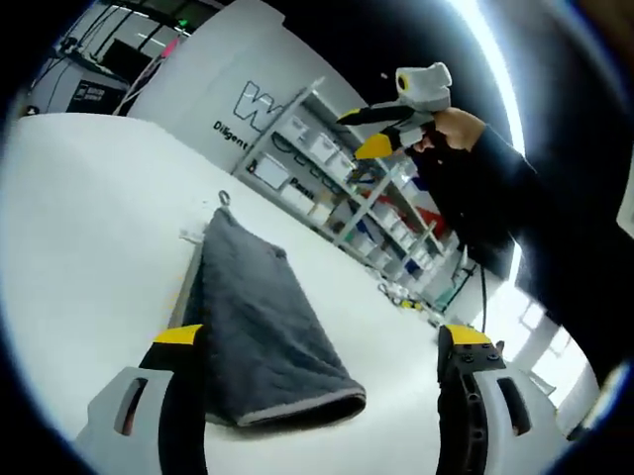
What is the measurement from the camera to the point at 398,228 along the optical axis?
10.345 feet

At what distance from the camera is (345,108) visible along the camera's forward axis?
2.487 meters

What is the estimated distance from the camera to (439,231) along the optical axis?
13.425ft

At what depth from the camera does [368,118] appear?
31.4cm

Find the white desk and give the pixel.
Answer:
(79,207)

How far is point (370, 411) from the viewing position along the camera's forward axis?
190mm

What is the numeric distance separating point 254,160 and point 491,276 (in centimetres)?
566.7

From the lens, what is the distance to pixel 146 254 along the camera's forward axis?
0.167 meters

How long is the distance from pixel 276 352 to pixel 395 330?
552mm

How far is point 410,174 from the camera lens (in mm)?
2745

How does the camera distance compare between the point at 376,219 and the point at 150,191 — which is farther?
the point at 376,219

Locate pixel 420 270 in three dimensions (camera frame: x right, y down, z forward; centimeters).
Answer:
(209.7, 70.1, 402.6)

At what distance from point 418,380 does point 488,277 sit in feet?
17.872

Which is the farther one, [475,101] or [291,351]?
[475,101]

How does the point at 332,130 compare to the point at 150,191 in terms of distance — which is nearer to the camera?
the point at 150,191

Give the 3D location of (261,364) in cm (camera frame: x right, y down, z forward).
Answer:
(-4.6, 9.7, 13.5)

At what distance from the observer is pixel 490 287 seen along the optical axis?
3.787 metres

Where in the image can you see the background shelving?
(328, 182)

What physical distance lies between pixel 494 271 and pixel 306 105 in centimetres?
539.0
